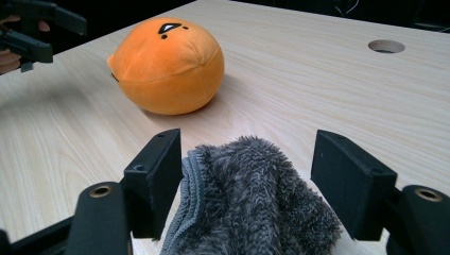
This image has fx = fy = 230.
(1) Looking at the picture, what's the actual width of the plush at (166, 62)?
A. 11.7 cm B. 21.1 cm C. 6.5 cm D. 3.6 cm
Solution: A
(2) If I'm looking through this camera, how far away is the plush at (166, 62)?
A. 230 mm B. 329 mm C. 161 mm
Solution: A
